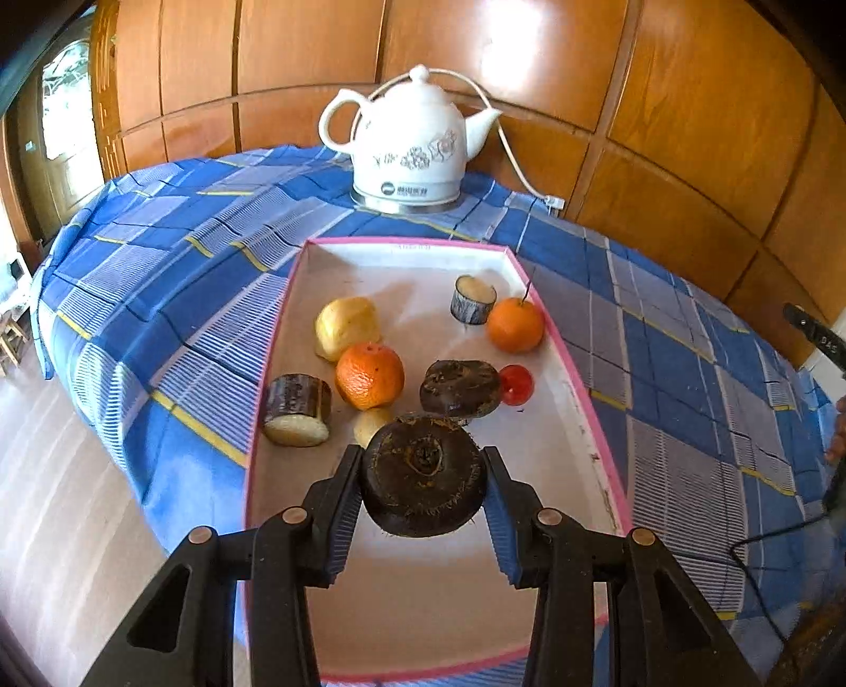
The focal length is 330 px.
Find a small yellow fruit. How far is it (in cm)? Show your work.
Pixel: (345, 323)
Edges: (316, 340), (376, 311)
Span in pixels = sqrt((376 - 316)^2 + (340 - 311)^2) = 67 px
Physical span: about 4.4 cm
Depth = focal length * physical span / span in pixels = 330 * 4.4 / 67 = 21.7 cm
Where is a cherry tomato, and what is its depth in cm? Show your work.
Pixel: (518, 384)
Edges: (514, 364), (519, 405)
Span in pixels = sqrt((519 - 514)^2 + (405 - 364)^2) = 41 px
Physical span: about 2.5 cm
Depth = focal length * physical span / span in pixels = 330 * 2.5 / 41 = 20.1 cm
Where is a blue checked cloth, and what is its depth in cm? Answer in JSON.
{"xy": [157, 294], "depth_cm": 23.1}
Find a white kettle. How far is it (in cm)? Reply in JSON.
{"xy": [412, 146], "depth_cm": 30.6}
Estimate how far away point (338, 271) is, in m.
0.27
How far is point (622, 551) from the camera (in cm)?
6.1
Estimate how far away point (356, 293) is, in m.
0.26
